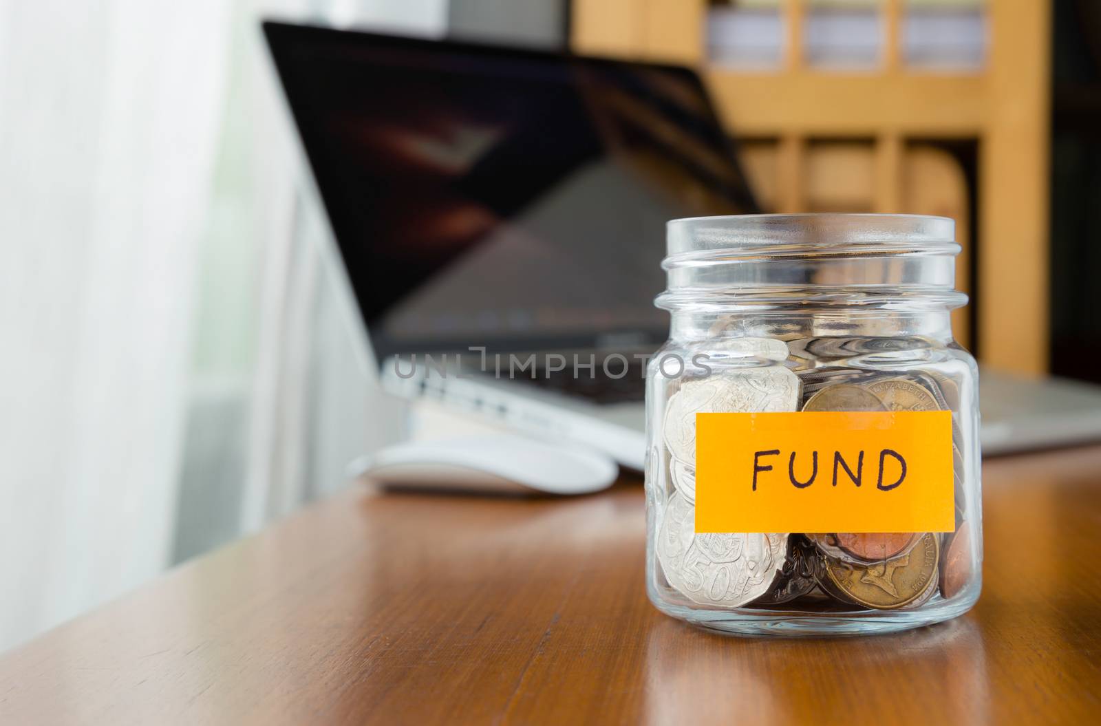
**Question:** need width of the glass jar at (x=814, y=429)
Measure in cm. Just the number.
**Answer:** 7.7

**Question:** Sanity check: how long is the coin at (x=717, y=560) really in cm? Just the number.
**Answer:** 2.9

**Question:** What would a ruler say the white mouse at (x=490, y=465) is, lengthwise in cm? Just the number.
**Answer:** 9.9

